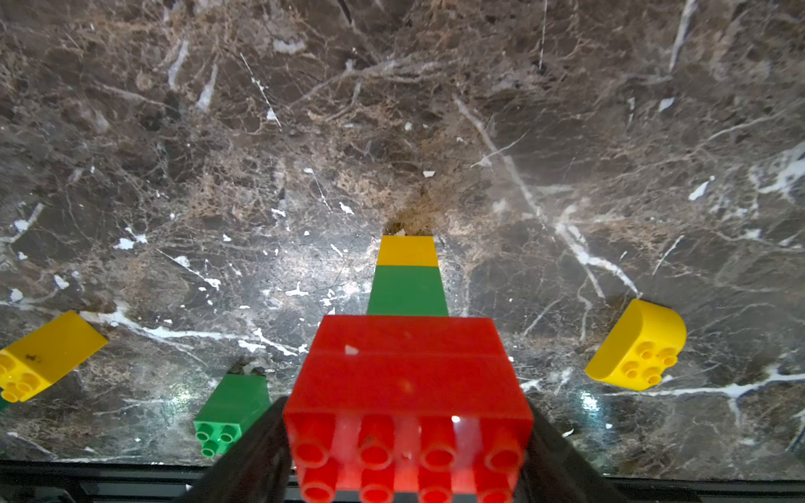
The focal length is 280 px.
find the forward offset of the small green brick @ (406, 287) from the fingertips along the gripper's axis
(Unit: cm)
Looks like 4 cm.
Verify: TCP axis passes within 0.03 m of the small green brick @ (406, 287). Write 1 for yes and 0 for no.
1
